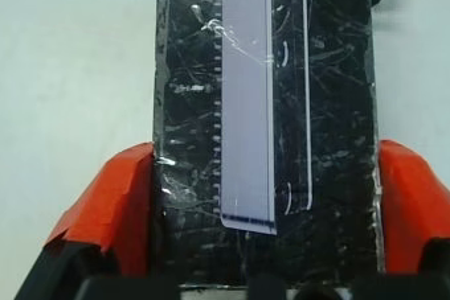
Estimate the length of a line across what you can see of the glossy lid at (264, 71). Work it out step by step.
True size ≈ 6.4 cm
Edges: (156, 74), (372, 70)
Size in the image = sqrt((372 - 156)^2 + (74 - 70)^2) = 216 px
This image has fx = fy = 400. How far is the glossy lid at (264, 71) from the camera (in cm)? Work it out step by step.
Distance = focal length * true size / size in the image = 400 * 6.4 / 216 = 11.9 cm
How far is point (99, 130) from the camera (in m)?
0.174
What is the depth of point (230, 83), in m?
0.117
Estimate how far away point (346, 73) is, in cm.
11.7
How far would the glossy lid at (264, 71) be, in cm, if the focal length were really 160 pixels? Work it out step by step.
Distance = focal length * true size / size in the image = 160 * 6.4 / 216 = 4.7 cm
